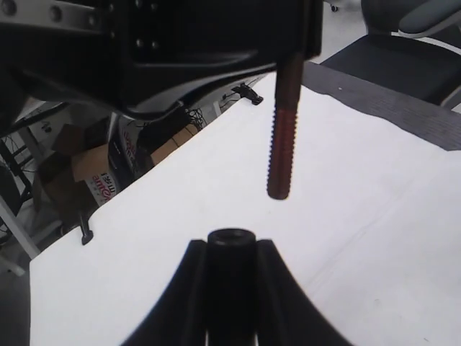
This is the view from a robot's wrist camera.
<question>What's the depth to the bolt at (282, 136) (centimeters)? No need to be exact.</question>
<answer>10 cm.</answer>
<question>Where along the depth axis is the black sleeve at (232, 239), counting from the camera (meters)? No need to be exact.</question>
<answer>0.10 m.</answer>
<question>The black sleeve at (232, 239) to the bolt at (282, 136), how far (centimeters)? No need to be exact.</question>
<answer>3 cm.</answer>
